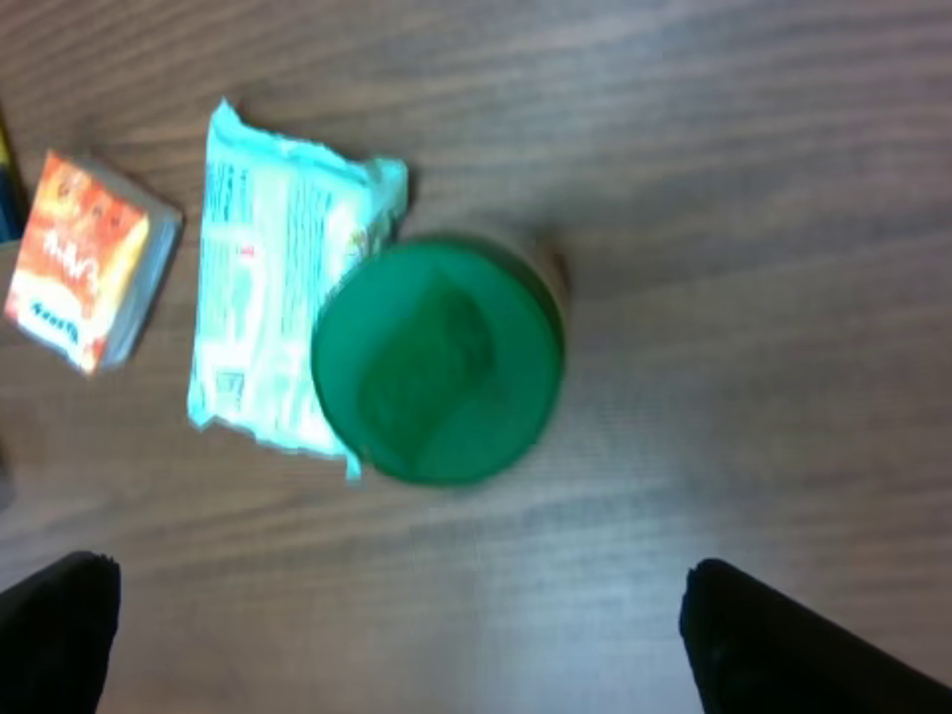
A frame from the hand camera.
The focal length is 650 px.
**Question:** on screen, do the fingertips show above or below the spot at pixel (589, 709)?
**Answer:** above

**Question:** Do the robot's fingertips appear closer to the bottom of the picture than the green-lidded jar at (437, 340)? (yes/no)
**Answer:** yes

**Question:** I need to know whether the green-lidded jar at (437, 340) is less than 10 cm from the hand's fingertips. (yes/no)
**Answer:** yes

